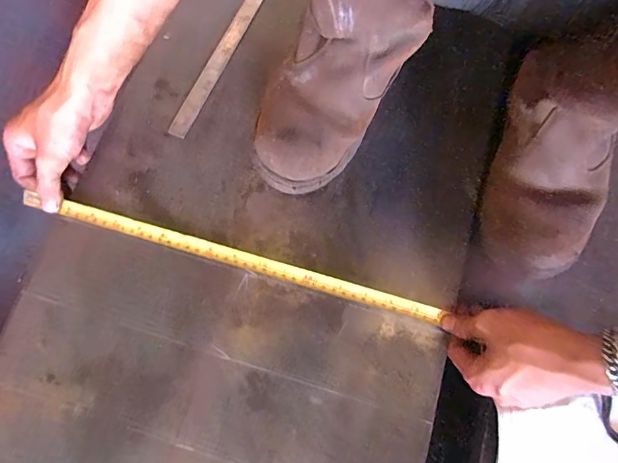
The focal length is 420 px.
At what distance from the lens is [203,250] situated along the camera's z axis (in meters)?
0.41

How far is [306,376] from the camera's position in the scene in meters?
0.38

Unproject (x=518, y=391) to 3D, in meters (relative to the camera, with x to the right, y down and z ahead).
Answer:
(0.158, 0.121, 0.316)

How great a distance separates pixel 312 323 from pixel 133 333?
16.7 centimetres

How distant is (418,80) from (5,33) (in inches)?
21.50

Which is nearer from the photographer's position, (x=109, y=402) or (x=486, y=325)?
(x=486, y=325)

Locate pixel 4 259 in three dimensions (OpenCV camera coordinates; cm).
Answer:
(-47.8, 4.4, 65.8)

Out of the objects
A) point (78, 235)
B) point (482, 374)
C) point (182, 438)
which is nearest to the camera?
point (482, 374)

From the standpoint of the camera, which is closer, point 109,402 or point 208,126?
point 109,402

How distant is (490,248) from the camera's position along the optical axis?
16.39 inches

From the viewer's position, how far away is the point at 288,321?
1.301 feet

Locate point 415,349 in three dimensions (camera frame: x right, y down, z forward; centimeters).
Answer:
(9.9, 11.0, 38.9)

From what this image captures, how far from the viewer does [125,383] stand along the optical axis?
376 millimetres

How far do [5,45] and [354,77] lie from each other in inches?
19.64

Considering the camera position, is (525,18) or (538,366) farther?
(525,18)

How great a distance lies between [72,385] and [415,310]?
1.049 ft

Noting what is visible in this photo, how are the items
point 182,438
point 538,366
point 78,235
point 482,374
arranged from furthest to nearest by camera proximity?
point 78,235 > point 182,438 > point 482,374 > point 538,366

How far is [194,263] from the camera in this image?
41.0 centimetres

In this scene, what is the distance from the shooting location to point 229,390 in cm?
37.5

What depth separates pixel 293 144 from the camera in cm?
38.5

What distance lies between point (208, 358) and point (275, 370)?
0.06m

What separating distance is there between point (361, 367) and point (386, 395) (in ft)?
0.11

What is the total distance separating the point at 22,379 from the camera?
14.69 inches
